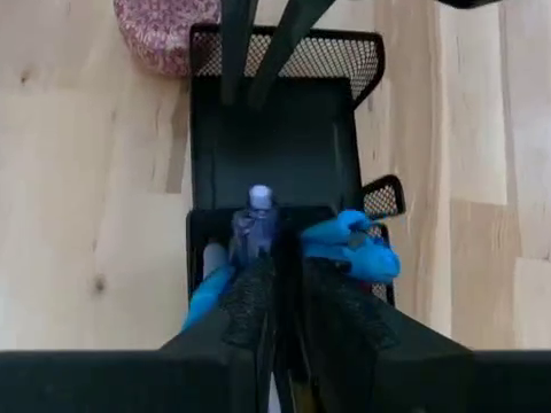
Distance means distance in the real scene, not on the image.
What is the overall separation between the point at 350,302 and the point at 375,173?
185 millimetres

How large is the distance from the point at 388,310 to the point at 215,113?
183 mm

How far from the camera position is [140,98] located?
230 millimetres

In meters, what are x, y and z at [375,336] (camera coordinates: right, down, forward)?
(0.017, 0.022, 0.063)

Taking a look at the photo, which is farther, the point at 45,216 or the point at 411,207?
the point at 411,207

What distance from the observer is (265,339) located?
0.069 m

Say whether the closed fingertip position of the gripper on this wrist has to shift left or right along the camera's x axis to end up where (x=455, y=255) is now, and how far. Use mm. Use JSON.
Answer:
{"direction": "right", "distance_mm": 113}

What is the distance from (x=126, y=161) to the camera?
0.221 m

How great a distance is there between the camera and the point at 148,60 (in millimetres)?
207

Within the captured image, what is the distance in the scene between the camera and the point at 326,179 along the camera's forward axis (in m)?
0.234

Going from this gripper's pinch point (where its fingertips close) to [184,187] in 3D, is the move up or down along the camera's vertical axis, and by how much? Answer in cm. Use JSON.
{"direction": "up", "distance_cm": 3.2}

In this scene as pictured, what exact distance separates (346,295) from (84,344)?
0.176 metres

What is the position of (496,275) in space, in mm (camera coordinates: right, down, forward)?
(146, 46, 251)

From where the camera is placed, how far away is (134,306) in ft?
0.674

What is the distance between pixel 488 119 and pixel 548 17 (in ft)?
0.368

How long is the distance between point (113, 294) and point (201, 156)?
0.094 metres

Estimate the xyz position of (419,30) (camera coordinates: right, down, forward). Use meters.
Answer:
(0.106, -0.130, 0.280)

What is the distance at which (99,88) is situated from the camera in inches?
8.91

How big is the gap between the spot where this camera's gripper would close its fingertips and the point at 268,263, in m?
0.012

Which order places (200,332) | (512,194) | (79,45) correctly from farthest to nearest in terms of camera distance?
1. (512,194)
2. (79,45)
3. (200,332)

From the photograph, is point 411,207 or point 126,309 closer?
point 126,309

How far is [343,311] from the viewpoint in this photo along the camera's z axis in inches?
2.89

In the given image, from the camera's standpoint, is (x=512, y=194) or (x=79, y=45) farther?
(x=512, y=194)

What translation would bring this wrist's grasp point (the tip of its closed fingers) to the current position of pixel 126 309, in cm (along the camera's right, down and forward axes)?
(-8.9, 3.8, 9.5)

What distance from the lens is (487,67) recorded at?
0.933ft

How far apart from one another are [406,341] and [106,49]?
0.247 meters

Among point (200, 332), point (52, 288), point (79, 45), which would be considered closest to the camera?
point (200, 332)
